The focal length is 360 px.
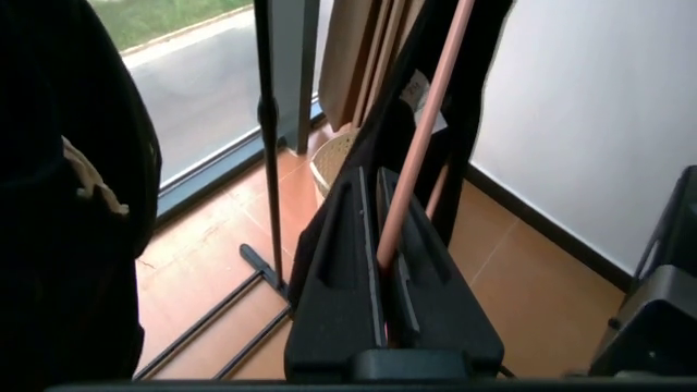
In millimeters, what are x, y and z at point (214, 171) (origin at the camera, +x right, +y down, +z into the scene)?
(-518, -100, 1375)

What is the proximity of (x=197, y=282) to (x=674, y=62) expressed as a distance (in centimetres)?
154.0

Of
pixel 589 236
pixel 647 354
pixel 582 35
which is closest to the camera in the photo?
pixel 647 354

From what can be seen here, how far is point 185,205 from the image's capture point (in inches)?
51.85

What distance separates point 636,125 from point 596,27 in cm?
32.7

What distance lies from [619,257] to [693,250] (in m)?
1.205

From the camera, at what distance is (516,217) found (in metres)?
1.555

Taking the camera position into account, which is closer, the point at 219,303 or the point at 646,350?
the point at 646,350

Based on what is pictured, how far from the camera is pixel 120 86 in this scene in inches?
14.01

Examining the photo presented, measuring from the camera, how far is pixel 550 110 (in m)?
1.205

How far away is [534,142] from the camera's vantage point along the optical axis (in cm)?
131.3

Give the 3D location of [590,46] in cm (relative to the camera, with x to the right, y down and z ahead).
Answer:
(71.3, -44.1, 101.8)

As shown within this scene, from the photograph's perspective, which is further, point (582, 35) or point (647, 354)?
point (582, 35)

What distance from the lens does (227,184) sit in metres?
1.438

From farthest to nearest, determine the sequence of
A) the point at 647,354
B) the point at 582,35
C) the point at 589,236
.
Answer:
1. the point at 589,236
2. the point at 582,35
3. the point at 647,354

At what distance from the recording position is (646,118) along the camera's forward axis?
103.5 centimetres

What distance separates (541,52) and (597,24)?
0.520 feet

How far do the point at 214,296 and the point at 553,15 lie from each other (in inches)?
54.11

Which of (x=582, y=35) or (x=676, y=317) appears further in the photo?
(x=582, y=35)

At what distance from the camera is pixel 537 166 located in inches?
53.89

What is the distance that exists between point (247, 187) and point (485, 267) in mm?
1004

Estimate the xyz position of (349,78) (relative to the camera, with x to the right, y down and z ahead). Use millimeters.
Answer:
(10, -453, 1349)

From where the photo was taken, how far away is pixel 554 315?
1.309m
